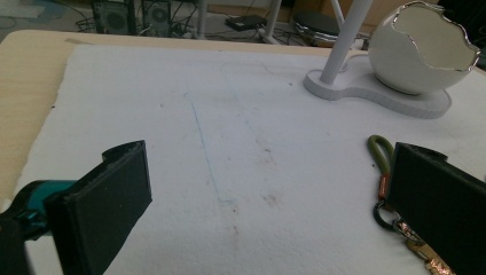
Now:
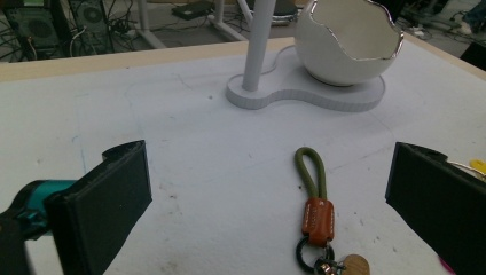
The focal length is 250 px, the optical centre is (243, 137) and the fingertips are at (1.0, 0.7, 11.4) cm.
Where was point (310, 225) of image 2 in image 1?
[385, 192]
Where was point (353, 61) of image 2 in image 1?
[429, 68]
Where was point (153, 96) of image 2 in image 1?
[243, 75]
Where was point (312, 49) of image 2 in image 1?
[387, 56]
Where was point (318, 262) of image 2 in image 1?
[395, 221]
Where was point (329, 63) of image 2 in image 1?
[403, 69]
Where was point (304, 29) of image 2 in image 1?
[382, 37]
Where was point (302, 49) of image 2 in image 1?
[376, 55]
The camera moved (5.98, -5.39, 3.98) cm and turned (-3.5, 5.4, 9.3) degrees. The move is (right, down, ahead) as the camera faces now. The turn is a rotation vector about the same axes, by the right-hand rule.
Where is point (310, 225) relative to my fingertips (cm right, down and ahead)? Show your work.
Match in image 1: (385, 192)
Lens distortion: small
With the camera's turn undone = (385, 192) rotated by (3.5, -5.4, -9.3) degrees = (360, 154)
Disparity in y = 154 − 225 = -71 px
Pixels from centre = 154 − 137 = 17 px
Depth = (focal length × move down − pixels from centre × move ahead) ÷ disparity = (250 × (-5.39) − 17 × 3.98) ÷ (-71) = (-1347.5 − 67.66) ÷ (-71) = -1415.16 ÷ (-71) = 19.9 cm
Right of the camera = (x − centre x) × depth ÷ focal length = (310 − 243) × 19.9 ÷ 250 = 5.3 cm
Down from the camera = (y − centre y) × depth ÷ focal length = (225 − 137) × 19.9 ÷ 250 = 7.0 cm
Offset = (right, down, depth) − fingertips = (5.3, 7.0, 19.9) − (1.0, 0.7, 11.4) = (4.3, 6.3, 8.5) cm
Would the fingertips close on that exact spot? no
